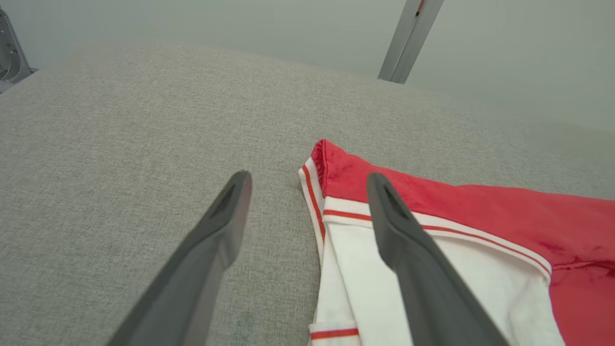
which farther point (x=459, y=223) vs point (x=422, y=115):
point (x=422, y=115)
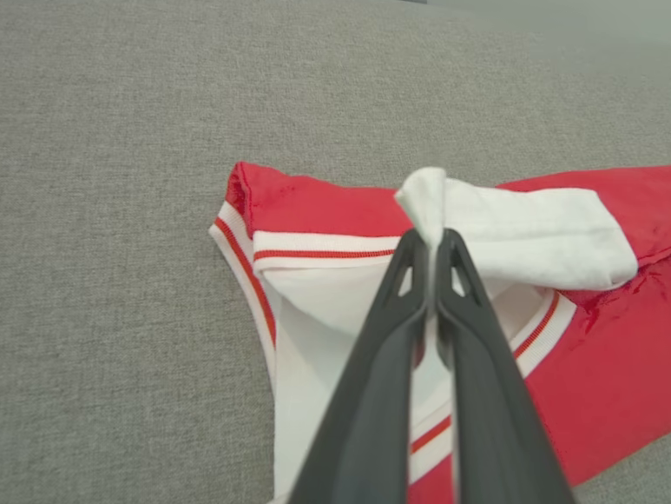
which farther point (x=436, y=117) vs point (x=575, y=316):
point (x=436, y=117)
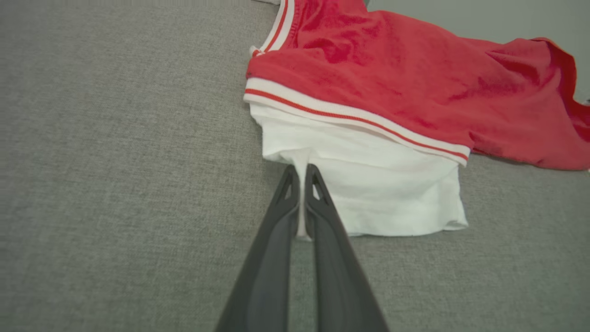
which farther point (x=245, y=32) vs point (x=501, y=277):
point (x=245, y=32)
